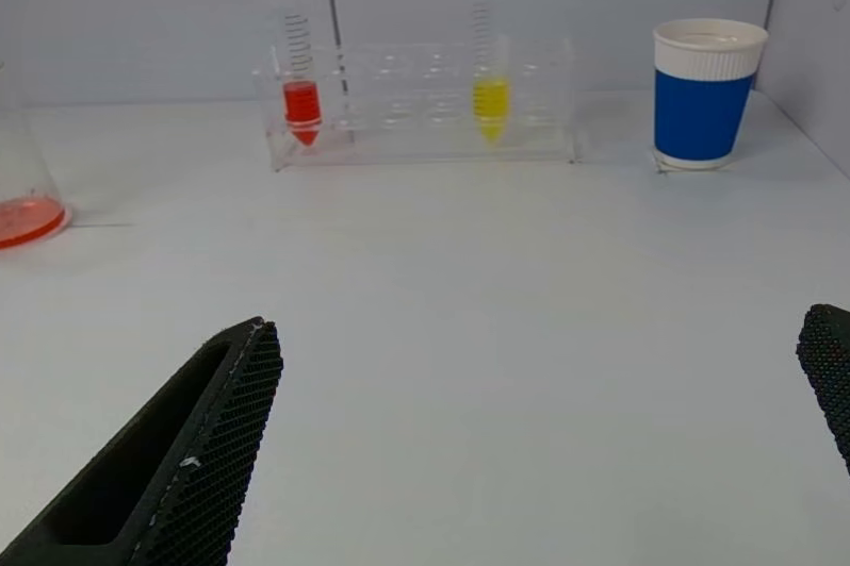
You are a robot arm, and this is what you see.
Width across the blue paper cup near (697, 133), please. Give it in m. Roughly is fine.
0.06 m
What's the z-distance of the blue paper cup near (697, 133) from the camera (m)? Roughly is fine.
0.50 m
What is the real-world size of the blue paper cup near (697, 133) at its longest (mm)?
111 mm
